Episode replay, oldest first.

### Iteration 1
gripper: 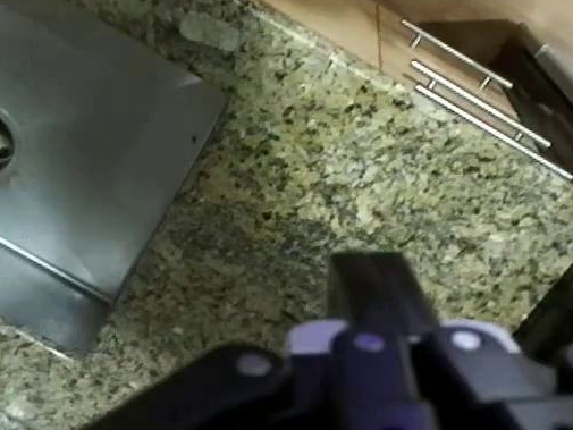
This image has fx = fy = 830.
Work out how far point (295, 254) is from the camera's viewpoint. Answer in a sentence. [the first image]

Point (295, 254) appears at a camera distance of 918mm.

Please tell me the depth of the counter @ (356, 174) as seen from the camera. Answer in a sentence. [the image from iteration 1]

The counter @ (356, 174) has a depth from the camera of 878mm.


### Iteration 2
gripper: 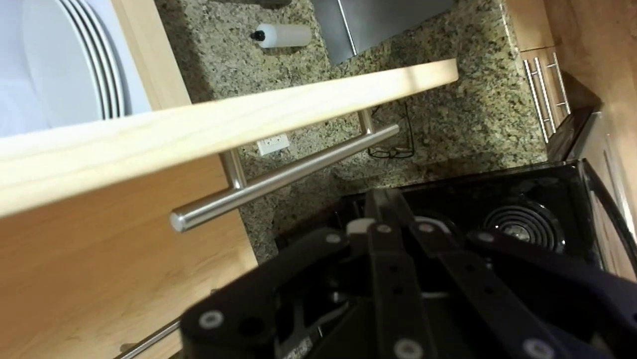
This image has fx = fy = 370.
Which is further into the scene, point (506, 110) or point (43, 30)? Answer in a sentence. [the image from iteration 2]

Of point (506, 110) and point (43, 30), the one farther from the camera is point (506, 110).


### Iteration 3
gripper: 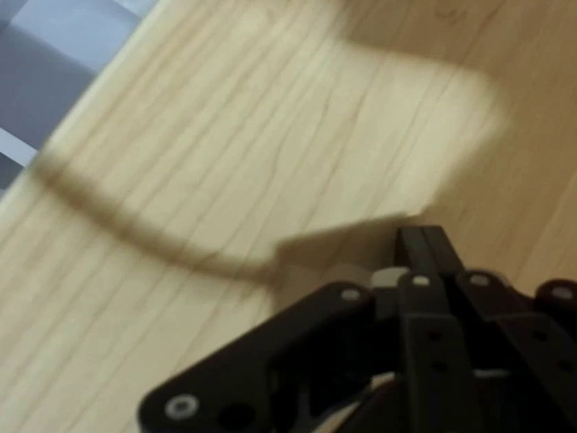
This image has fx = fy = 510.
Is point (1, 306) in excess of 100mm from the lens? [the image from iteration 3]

Yes

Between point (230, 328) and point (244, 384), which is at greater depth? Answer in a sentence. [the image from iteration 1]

Comparing point (244, 384) and point (230, 328), the more distant object is point (230, 328).

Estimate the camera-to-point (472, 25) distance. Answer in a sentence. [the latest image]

The estimated depth of point (472, 25) from the camera is 184mm.

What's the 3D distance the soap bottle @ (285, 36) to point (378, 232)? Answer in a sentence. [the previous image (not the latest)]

The direct distance between the soap bottle @ (285, 36) and point (378, 232) works out to 997mm.

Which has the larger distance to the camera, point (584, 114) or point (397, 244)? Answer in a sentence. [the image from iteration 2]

Of the two, point (584, 114) and point (397, 244), the farther is point (584, 114).

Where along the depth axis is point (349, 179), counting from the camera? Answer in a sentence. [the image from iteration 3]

Point (349, 179) is at a depth of 177mm.

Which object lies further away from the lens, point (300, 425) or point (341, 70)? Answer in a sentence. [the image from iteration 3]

Between point (300, 425) and point (341, 70), the more distant from the lens is point (341, 70).

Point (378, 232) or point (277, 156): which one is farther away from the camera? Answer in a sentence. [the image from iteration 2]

Looking at point (378, 232) and point (277, 156), the one further back is point (277, 156).

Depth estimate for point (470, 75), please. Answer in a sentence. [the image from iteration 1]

Point (470, 75) sits 1251mm from the camera.

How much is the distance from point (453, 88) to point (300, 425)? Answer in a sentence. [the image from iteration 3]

Going straight from point (453, 88) to point (300, 425) covers 131mm.

